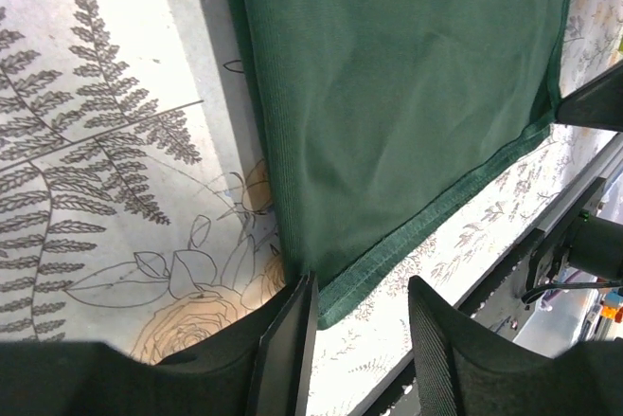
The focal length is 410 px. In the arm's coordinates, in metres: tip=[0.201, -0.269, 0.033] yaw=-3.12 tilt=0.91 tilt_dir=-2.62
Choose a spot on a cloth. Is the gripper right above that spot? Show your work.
Cloth: pixel (406, 85)
Going straight down, the gripper lands at: (322, 259)
Error right in the picture ≈ 0.049 m
Error up in the picture ≈ 0.060 m
Picture right, in the arm's axes = (cos(yaw), sin(yaw)) = (cos(-3.12), sin(-3.12)) = (-1.000, -0.022)
Picture up, in the arm's axes = (-sin(yaw), cos(yaw)) = (0.022, -1.000)
Move = error right · picture right + error up · picture up = 0.049 · (-1.000, -0.022) + 0.060 · (0.022, -1.000) = (-0.048, -0.061) m
Target = tip + move = (0.201, -0.269) + (-0.048, -0.061) = (0.153, -0.330) m
Distance to move = √((-0.048)² + (-0.061)²) = 0.078 m
Lined up (within 0.02 m)? 0.078 ≥ 0.02, so no
